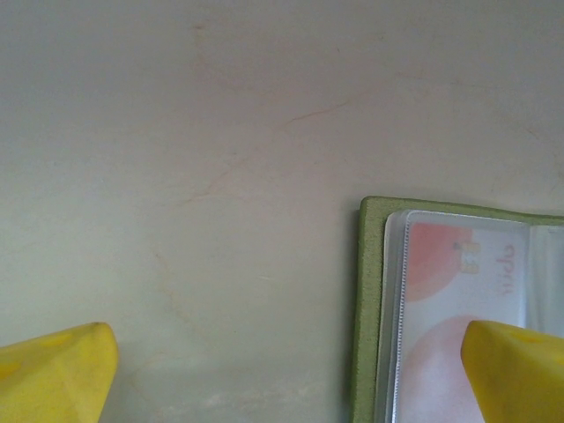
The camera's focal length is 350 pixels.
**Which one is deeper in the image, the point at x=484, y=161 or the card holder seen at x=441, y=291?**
The point at x=484, y=161.

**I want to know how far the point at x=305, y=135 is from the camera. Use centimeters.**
Roughly 12.8 cm.

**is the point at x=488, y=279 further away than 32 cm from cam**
No.

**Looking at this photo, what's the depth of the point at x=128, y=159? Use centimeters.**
Roughly 11.2 cm.

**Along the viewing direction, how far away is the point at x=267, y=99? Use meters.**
Roughly 0.125 m.

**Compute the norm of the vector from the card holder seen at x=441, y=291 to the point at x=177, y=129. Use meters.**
Roughly 0.110 m.

